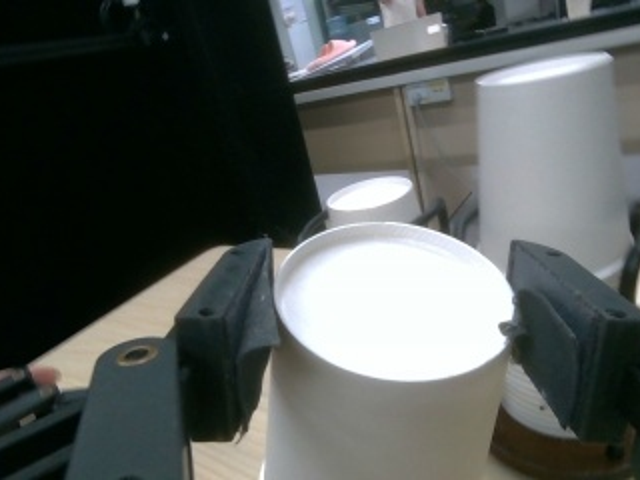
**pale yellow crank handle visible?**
no

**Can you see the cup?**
yes

